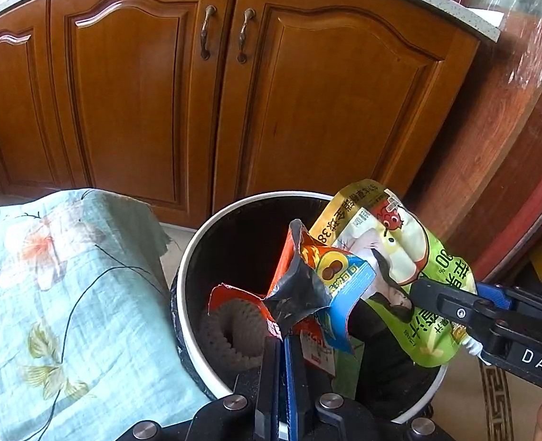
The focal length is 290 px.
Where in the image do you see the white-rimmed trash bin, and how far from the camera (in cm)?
(200, 248), 20.4 cm

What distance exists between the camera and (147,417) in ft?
0.410

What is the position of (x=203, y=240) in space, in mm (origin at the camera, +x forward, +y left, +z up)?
(208, 48, -14)

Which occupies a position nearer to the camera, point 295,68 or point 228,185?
point 295,68

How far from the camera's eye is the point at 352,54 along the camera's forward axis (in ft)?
1.513

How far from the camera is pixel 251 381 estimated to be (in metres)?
0.087

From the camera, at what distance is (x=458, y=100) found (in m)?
0.585

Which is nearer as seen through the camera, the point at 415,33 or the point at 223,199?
the point at 415,33

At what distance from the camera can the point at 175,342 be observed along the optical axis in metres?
0.174

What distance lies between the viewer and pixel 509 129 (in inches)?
16.88

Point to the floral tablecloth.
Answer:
(15, 300)

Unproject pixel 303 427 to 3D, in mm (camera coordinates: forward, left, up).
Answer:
(64, -8, -54)

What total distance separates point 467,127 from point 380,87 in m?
0.276

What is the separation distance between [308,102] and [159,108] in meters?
0.309

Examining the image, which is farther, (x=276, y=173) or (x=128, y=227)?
(x=276, y=173)

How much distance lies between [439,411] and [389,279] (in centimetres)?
73.1

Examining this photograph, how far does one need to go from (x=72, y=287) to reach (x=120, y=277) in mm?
40

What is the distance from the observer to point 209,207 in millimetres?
751

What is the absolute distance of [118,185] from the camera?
29.15 inches
